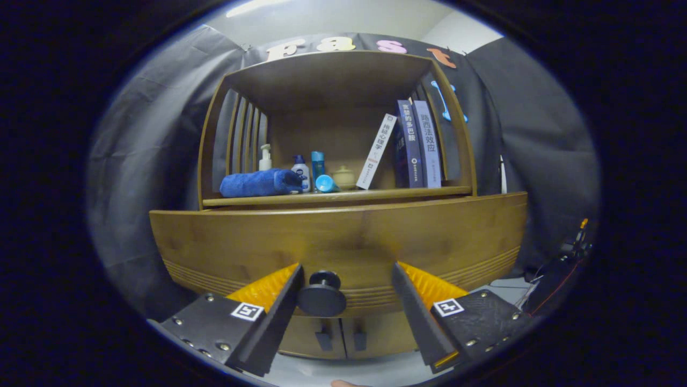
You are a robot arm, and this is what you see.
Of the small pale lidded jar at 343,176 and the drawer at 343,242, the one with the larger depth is the small pale lidded jar.
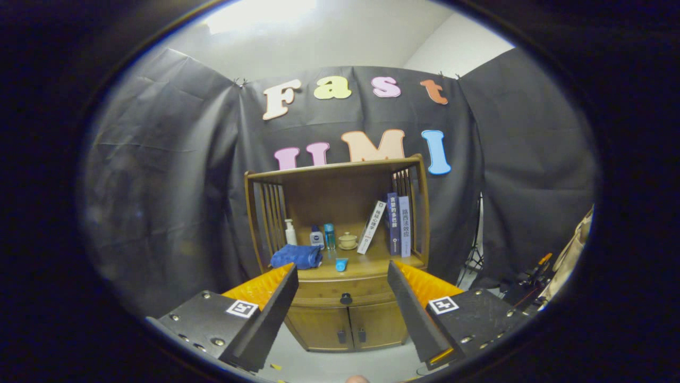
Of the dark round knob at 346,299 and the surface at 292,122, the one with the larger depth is the surface at 292,122.
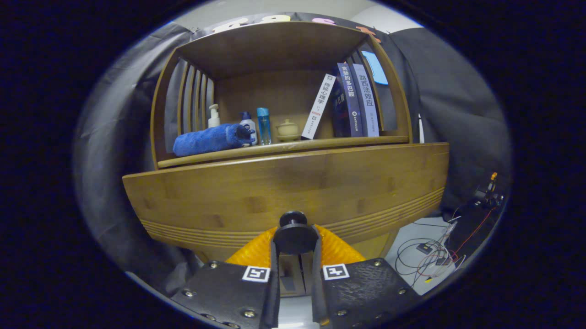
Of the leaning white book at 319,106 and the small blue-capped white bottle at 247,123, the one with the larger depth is the small blue-capped white bottle.
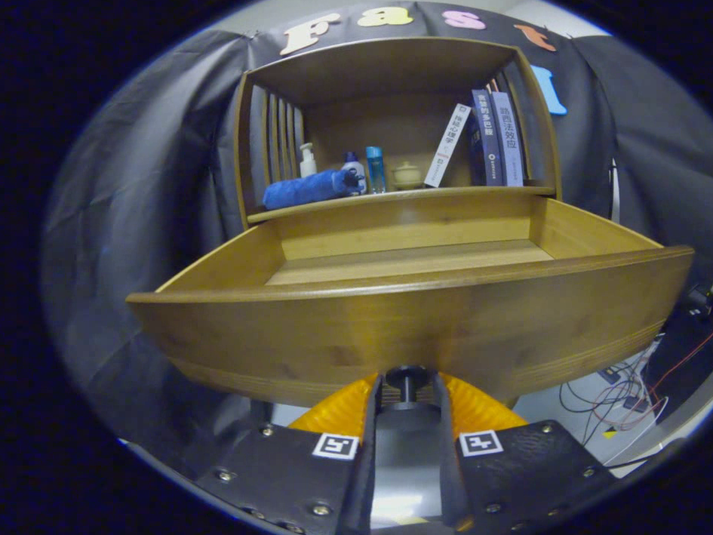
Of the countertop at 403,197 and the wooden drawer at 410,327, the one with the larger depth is the countertop.
